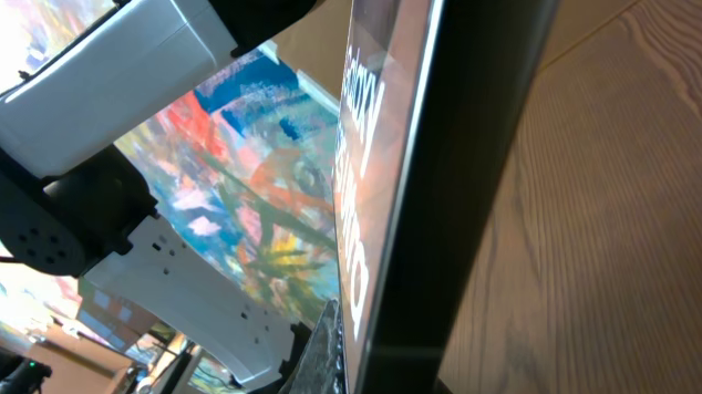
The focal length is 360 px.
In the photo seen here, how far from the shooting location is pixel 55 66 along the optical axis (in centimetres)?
20.6

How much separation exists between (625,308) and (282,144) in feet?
2.63

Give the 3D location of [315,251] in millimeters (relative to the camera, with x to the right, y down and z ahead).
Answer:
(-124, 188, 1237)

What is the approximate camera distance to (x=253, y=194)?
112.0 cm

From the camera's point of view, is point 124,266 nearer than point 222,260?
Yes

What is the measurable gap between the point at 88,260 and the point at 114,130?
0.365 ft

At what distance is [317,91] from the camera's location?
0.80m

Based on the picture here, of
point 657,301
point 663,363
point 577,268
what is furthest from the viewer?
point 577,268

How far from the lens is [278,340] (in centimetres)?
36.7

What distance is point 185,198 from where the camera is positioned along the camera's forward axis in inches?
48.29

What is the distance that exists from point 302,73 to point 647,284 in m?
0.69

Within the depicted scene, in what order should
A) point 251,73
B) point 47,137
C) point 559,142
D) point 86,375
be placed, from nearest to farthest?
point 47,137, point 559,142, point 251,73, point 86,375

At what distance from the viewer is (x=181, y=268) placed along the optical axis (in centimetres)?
32.1

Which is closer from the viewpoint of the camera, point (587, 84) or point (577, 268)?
point (577, 268)

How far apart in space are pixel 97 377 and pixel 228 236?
3.04 metres

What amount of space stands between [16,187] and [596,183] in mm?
523

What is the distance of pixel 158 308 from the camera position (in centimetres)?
30.8

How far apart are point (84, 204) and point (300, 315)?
55.81 inches

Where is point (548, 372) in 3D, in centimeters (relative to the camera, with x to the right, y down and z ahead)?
(17.5, 15.5, 31.7)

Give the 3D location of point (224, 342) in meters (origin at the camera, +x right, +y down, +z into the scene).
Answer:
(-0.119, 0.136, 0.335)

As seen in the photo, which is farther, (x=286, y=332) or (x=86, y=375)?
(x=86, y=375)

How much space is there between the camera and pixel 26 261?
0.857 feet

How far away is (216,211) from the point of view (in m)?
1.24
